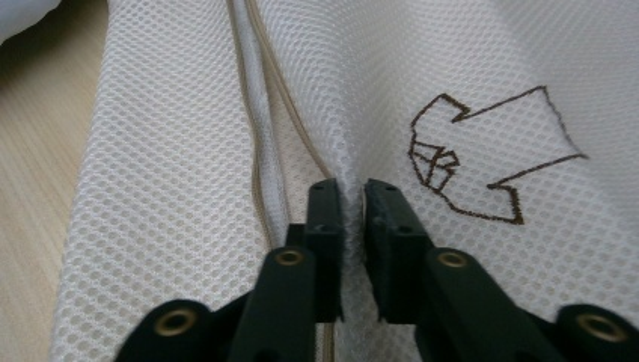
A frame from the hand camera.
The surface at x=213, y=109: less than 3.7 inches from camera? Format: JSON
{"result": false}

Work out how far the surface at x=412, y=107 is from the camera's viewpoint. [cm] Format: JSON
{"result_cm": 13.5}

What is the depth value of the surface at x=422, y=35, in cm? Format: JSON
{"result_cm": 16.2}

